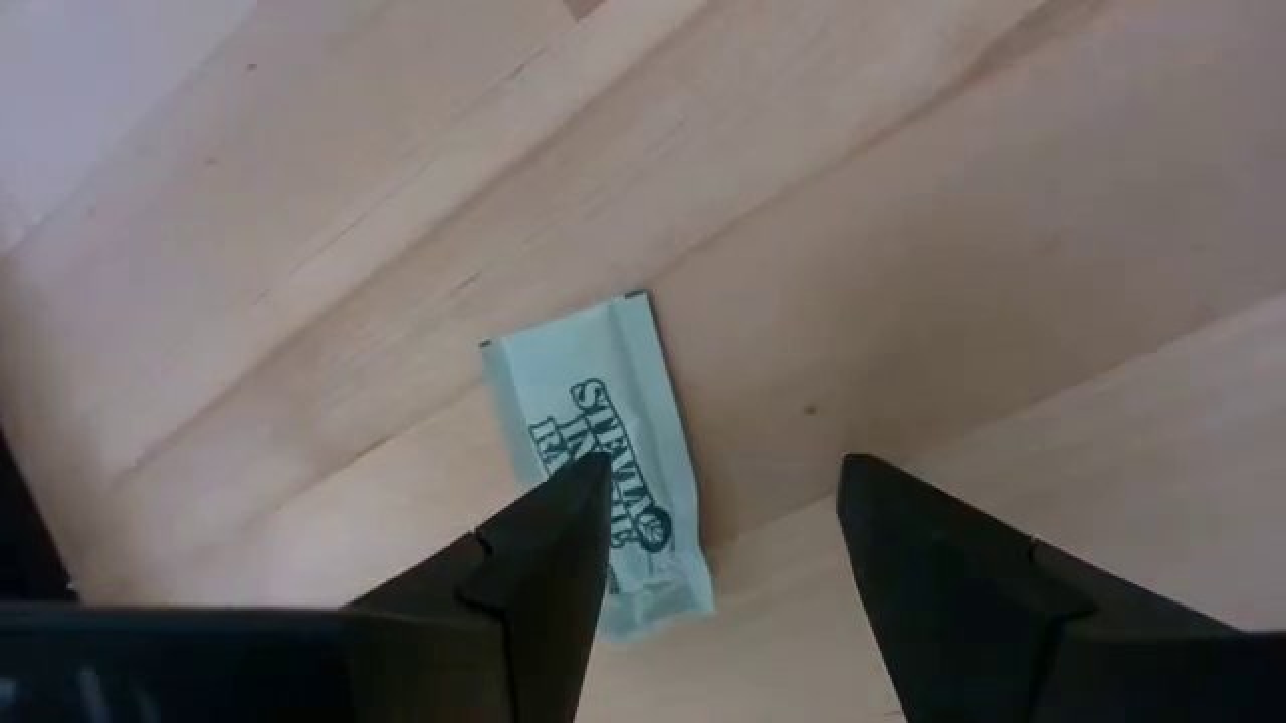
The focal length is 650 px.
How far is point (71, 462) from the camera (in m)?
0.162
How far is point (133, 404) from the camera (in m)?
0.156
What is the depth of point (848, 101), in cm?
11.1
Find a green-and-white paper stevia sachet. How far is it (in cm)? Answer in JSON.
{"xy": [577, 378], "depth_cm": 12.6}
